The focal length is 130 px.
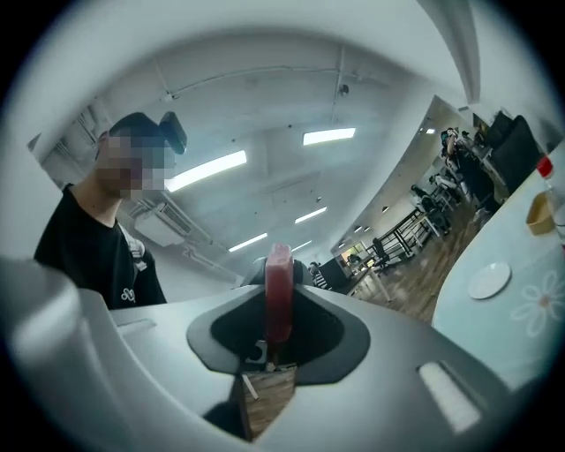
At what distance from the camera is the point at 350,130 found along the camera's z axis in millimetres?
2145

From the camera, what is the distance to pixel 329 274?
92.01 inches

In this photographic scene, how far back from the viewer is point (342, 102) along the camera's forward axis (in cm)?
193.0
